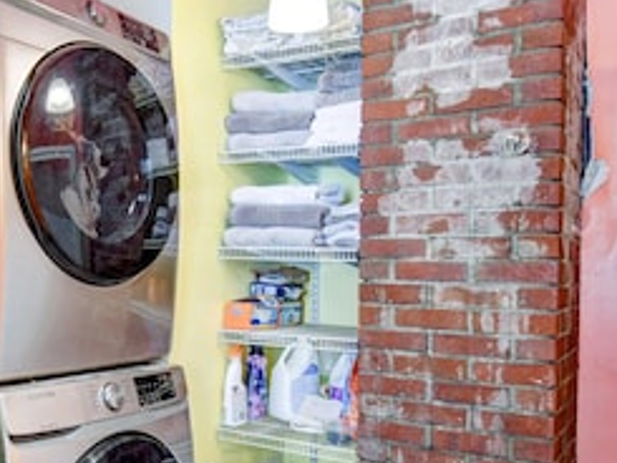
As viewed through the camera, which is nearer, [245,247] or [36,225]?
[36,225]

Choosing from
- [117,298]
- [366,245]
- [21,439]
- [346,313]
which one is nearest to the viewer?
[21,439]

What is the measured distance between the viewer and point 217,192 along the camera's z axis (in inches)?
101

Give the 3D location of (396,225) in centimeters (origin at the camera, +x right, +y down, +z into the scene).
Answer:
(24, -1, 226)

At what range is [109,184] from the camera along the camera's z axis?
6.33 feet

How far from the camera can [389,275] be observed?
225 centimetres

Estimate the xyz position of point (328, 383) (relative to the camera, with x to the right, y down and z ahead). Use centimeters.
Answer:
(6, 52, 254)

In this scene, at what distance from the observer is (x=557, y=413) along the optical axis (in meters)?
2.08

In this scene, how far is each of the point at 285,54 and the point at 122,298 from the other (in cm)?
102

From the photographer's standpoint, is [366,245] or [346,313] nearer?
[366,245]

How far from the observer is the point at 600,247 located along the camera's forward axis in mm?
2505

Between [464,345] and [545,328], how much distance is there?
0.21 m

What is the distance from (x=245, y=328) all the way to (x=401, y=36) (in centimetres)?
102

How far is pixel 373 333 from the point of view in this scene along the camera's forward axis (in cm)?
225

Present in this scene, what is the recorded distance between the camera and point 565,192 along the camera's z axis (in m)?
2.13

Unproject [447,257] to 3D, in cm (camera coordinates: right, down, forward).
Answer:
(37, 8, 218)

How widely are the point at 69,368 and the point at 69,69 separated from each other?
725 mm

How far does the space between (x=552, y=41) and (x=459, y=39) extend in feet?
0.79

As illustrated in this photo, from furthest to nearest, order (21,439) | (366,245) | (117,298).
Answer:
(366,245) → (117,298) → (21,439)

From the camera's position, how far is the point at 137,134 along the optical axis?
205cm

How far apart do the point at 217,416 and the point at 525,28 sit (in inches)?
57.4

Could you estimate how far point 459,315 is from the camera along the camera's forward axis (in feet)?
7.05
